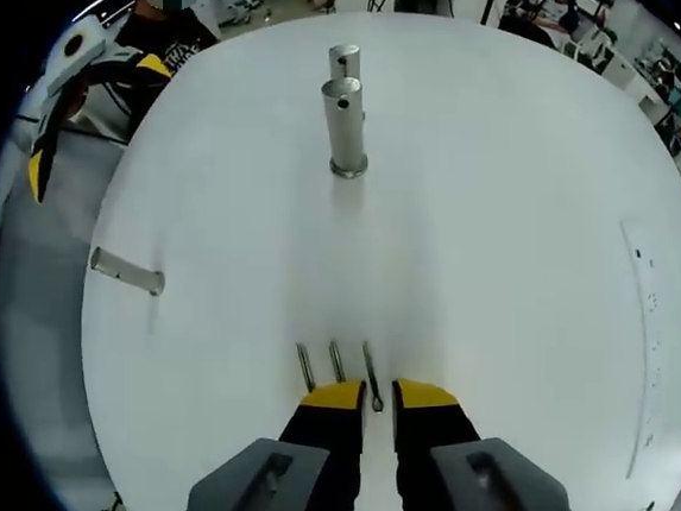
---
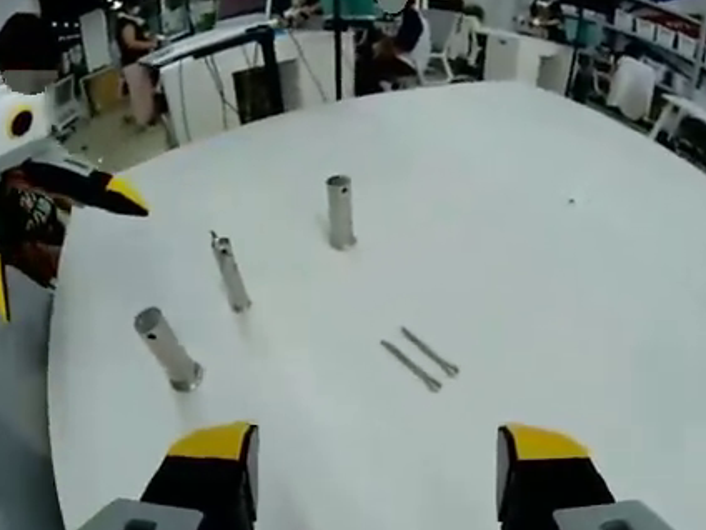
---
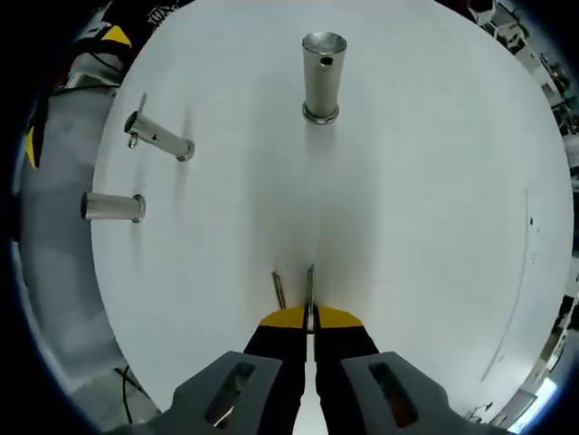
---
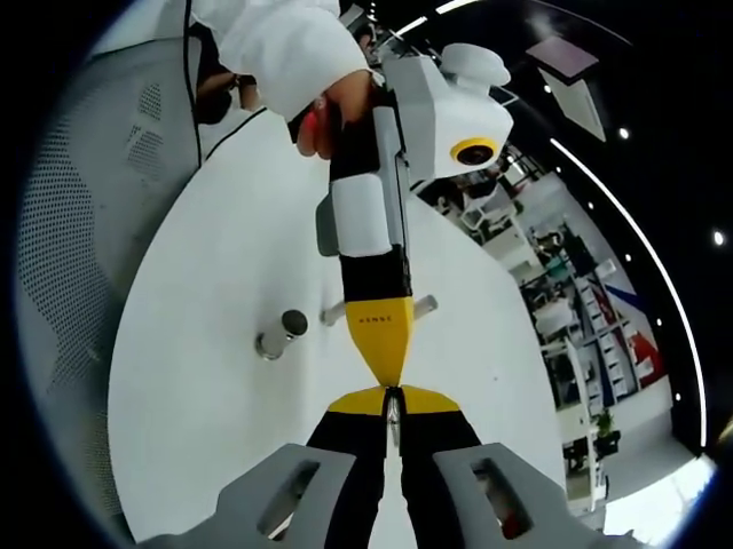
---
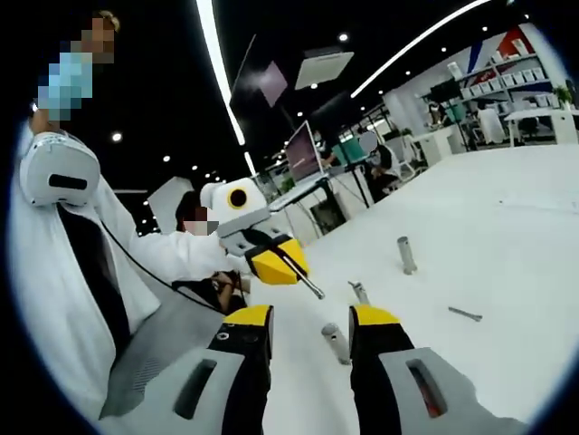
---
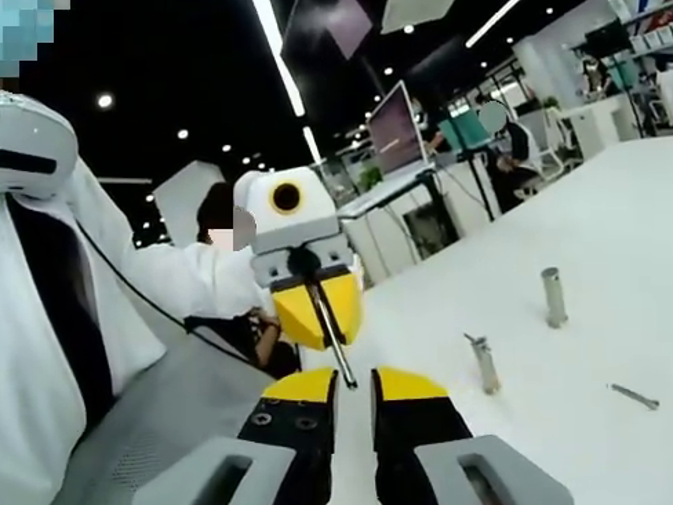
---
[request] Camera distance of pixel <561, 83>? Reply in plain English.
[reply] Around 346.7 centimeters.
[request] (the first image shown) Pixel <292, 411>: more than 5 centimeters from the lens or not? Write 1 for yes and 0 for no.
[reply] 1
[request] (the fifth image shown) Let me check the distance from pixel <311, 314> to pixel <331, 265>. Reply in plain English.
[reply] Approximately 15.9 centimeters.
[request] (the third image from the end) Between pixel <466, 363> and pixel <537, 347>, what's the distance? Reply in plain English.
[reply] It comes to 67.8 centimeters.
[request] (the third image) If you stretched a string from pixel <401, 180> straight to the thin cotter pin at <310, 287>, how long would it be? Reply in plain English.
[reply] 9.5 centimeters
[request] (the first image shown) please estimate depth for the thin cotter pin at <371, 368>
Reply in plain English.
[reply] 11.8 centimeters from the camera.
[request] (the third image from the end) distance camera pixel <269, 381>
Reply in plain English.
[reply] Around 17.6 centimeters.
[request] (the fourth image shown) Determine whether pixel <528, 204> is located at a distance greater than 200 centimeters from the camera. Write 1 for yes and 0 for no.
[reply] 1
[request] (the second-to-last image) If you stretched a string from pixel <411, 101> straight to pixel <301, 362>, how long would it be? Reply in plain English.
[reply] Straight line: 635.6 centimeters.
